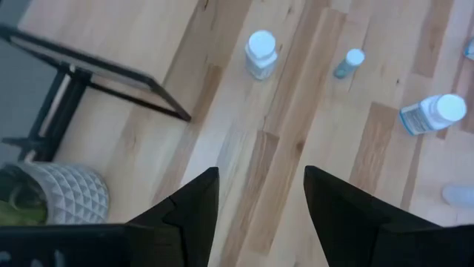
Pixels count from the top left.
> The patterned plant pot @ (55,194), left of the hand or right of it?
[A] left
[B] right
A
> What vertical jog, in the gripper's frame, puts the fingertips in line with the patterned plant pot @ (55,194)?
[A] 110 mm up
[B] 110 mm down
B
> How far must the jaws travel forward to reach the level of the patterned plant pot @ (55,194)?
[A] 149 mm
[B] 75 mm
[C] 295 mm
A
